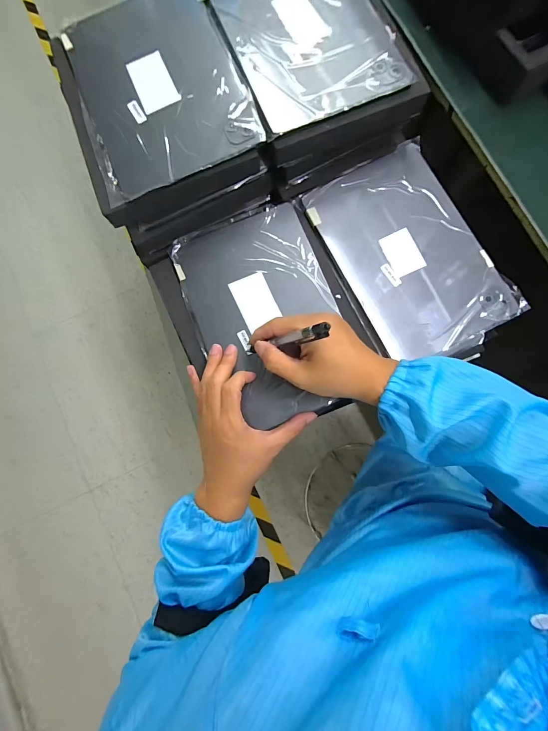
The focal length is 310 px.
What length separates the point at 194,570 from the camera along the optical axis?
31.9 centimetres

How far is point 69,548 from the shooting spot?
3.185 feet

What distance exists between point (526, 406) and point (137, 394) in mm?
1022

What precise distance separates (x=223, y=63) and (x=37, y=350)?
1.12 meters

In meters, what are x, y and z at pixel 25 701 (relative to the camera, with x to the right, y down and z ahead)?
(-0.720, 0.971, 0.893)

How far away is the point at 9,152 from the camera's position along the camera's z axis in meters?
1.19

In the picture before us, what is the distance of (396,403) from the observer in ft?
0.95

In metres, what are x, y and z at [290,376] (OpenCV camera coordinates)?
(0.017, 0.011, 0.307)

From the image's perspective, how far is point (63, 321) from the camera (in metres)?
1.12

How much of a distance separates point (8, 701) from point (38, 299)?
124.2cm

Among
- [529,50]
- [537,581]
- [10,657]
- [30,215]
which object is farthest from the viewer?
[30,215]

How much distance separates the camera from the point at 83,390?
3.502 ft

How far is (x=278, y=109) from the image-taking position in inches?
13.25

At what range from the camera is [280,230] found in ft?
1.27

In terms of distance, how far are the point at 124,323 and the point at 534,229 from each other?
3.484 feet

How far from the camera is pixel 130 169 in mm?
338

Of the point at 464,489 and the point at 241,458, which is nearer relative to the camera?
the point at 241,458

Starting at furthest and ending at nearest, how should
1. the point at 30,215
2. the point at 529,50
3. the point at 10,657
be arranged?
the point at 30,215
the point at 10,657
the point at 529,50

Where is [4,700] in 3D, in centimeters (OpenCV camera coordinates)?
(-78.8, 97.7, 90.1)

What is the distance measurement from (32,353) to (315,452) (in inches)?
41.40

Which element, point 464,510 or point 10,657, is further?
point 10,657

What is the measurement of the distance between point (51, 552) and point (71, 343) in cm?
67.7

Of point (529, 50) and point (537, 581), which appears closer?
point (537, 581)
